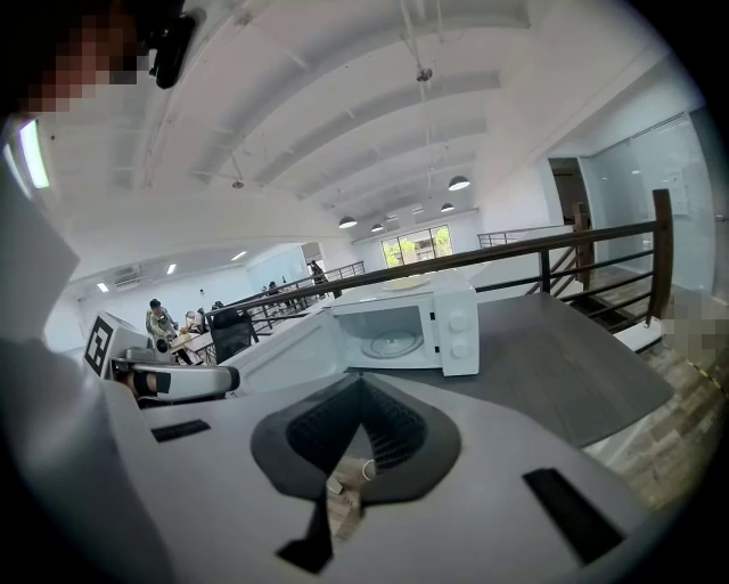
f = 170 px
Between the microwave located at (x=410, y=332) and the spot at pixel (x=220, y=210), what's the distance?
Estimated: 4.36 m.
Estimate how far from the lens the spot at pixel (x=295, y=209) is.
It's 4.84 m away.
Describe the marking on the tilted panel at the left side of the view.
A blocky black-and-white square marker
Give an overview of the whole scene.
A wide fisheye view shows a bright indoor space with a white curved ceiling, hanging lamps and a dark railing. In front of the gripper, a white microwave with its door open sits on a dark grey tabletop. People can be seen around desks in the background on the left.
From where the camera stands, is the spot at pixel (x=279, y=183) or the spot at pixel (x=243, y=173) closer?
It looks like the spot at pixel (x=243, y=173) is nearer.
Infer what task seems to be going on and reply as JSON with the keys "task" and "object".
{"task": "operating or loading an open microwave", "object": "microwave"}
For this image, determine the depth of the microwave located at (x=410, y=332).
Estimated at 0.67 m.
